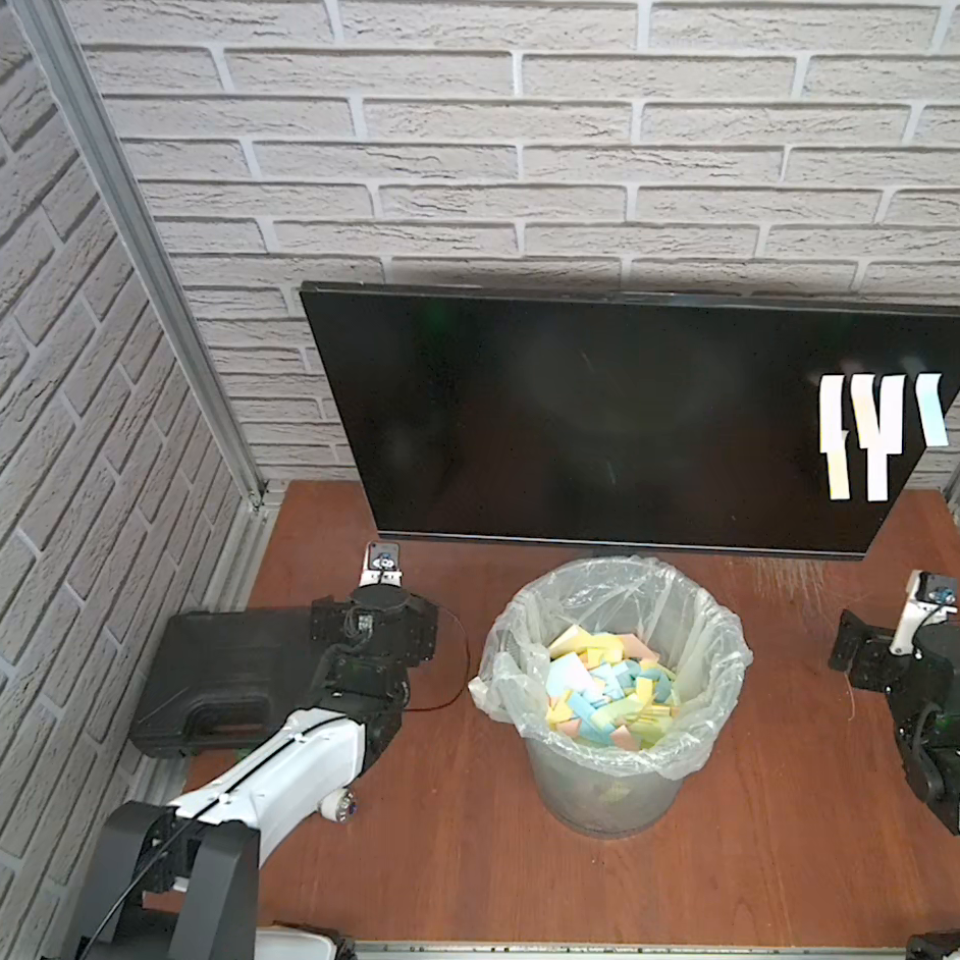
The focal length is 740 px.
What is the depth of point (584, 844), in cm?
86.0
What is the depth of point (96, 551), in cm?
85.5
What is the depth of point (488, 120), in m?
0.824
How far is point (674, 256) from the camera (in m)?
0.952
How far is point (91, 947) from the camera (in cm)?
43.6
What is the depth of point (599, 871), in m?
0.855
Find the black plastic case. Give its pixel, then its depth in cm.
(214, 671), 93.2 cm
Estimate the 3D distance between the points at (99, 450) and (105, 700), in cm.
29.5
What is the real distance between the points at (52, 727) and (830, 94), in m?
1.085
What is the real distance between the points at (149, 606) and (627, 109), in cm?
84.8
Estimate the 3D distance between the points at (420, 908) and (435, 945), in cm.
4.2
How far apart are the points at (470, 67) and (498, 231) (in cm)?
18.4
